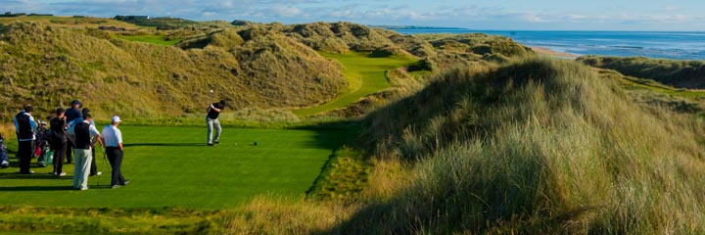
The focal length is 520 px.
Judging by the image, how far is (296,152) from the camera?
13.2 m

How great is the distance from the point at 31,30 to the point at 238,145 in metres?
29.6

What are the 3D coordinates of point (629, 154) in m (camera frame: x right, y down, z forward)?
(3.81, 0.51, 7.15)

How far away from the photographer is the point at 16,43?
112ft

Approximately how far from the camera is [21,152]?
1060 centimetres

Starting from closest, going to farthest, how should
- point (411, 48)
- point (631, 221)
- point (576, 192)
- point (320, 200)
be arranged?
point (631, 221), point (576, 192), point (320, 200), point (411, 48)

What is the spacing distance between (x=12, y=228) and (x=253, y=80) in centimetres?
3347

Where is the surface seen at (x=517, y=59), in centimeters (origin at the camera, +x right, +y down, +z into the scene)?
(555, -196, 1745)

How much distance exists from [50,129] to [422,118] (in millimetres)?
10040

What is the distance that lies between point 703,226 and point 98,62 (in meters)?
37.5

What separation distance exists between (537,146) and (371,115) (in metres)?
12.4

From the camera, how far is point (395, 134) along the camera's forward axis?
15258 mm

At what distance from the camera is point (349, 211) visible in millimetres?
7695

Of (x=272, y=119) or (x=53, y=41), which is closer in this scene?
(x=272, y=119)

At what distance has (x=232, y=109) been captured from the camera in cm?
3572

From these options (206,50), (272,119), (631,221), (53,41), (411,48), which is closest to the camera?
(631,221)

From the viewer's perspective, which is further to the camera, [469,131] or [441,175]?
[469,131]

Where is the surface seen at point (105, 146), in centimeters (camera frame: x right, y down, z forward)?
(-474, 55, 995)

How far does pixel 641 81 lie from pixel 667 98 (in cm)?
2036

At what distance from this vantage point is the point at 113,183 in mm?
9695

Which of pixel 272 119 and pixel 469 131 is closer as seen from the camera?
pixel 469 131

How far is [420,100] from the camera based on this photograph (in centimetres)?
1806

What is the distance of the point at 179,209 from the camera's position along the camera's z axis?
852cm
